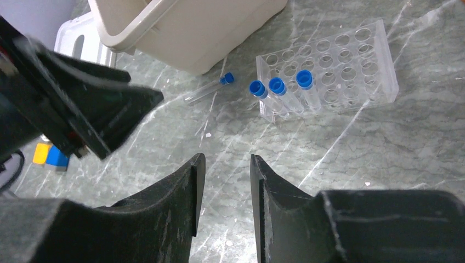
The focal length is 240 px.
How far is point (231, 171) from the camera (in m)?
0.31
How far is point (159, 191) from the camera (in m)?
0.09
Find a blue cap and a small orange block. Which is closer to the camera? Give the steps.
Blue cap: at (304, 76), depth: about 20.1 cm
Small orange block: at (43, 148), depth: about 49.6 cm
Depths: 20.1 < 49.6
Closer to the camera: blue cap
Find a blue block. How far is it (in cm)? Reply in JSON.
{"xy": [57, 159], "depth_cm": 46.1}
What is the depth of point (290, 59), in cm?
30.0
